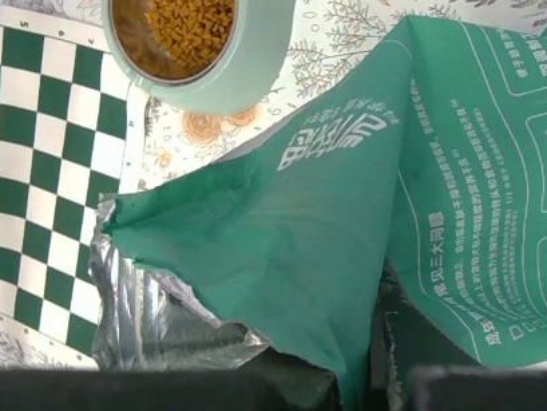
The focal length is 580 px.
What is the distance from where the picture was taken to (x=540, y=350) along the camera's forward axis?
0.16 m

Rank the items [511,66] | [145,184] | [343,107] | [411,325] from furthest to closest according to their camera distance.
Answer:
[145,184], [511,66], [343,107], [411,325]

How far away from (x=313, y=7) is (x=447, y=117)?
1.079 ft

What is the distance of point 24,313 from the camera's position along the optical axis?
0.65 meters

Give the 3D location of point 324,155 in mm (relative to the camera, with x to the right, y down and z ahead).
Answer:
(11, -11, 125)

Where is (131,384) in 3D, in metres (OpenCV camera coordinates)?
(-0.008, 0.011, 0.036)

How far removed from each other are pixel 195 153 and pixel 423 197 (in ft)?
1.28

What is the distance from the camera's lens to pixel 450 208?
0.15 metres

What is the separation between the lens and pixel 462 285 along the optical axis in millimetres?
158

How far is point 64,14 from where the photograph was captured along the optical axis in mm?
581

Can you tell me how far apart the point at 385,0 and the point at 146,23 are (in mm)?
202

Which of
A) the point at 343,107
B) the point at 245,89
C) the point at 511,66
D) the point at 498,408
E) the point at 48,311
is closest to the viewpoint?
the point at 498,408

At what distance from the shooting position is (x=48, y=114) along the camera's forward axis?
1.973 ft

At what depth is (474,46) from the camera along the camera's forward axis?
0.523 ft

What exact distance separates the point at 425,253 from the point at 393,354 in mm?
74

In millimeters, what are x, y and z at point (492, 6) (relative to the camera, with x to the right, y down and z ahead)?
(155, -141, 388)

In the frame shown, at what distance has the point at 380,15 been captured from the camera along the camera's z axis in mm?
429

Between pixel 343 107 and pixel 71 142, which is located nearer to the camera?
pixel 343 107

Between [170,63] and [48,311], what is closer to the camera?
[170,63]

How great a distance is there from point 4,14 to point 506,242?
59.0cm

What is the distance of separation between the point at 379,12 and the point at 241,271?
371 millimetres

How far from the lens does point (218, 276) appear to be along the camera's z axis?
0.345ft

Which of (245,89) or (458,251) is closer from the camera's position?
(458,251)
